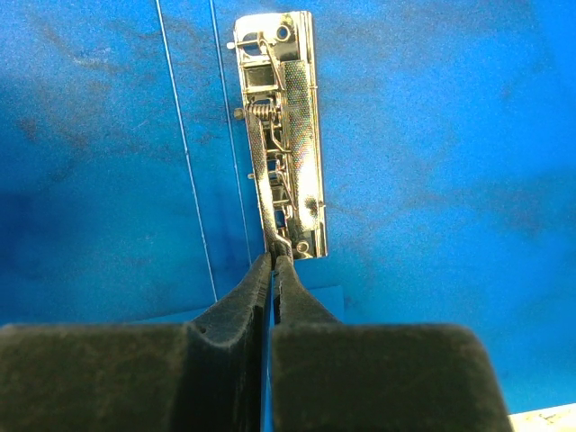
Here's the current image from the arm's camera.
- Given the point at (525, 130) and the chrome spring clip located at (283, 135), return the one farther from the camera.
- the point at (525, 130)
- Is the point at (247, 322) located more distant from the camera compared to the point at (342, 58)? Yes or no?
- no
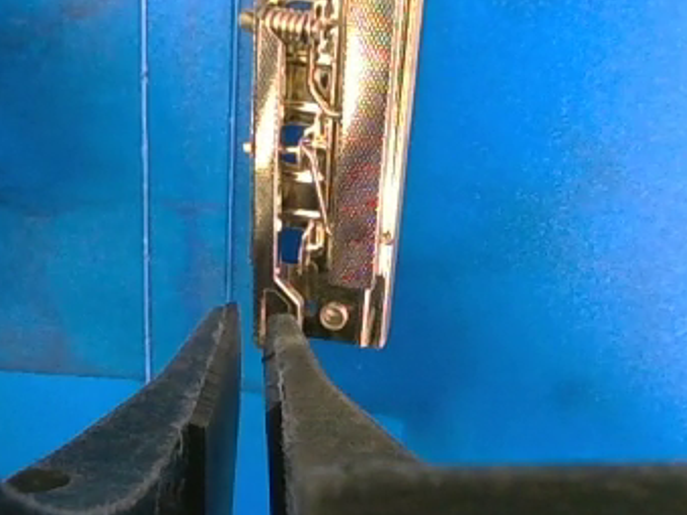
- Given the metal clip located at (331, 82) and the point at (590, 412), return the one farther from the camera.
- the point at (590, 412)
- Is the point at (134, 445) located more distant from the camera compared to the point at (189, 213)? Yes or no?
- no
